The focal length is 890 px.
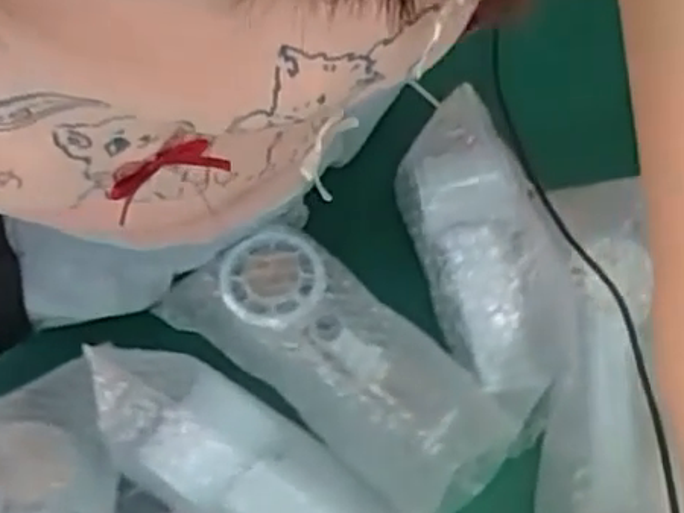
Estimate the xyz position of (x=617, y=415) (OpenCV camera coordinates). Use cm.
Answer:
(14.5, 8.3, 45.9)

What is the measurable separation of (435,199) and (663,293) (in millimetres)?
255

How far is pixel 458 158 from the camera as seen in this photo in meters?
0.518

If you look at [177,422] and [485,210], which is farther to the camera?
[485,210]

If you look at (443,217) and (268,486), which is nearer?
(268,486)

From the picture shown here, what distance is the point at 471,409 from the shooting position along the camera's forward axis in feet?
1.565

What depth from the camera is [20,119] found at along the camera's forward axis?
0.231m

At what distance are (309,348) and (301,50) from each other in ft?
0.815

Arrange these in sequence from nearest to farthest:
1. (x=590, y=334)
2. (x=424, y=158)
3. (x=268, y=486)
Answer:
(x=268, y=486), (x=590, y=334), (x=424, y=158)

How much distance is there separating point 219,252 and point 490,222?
0.153 m

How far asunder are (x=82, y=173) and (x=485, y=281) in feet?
0.899

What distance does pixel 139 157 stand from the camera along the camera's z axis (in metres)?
0.274

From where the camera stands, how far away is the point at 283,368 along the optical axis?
478mm

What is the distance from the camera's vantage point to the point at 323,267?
497 millimetres

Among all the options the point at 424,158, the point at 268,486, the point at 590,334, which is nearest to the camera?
the point at 268,486

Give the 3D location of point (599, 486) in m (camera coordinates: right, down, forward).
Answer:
(0.133, 0.119, 0.453)

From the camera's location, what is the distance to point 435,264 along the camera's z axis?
51.1 cm

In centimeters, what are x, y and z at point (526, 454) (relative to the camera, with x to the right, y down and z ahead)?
(10.5, 11.3, 49.9)

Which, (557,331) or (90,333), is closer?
(557,331)

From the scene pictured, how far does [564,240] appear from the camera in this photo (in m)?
0.480

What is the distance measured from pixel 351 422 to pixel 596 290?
0.151 metres

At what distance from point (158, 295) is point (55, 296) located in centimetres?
5.9

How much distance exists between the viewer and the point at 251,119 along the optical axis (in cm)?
25.8
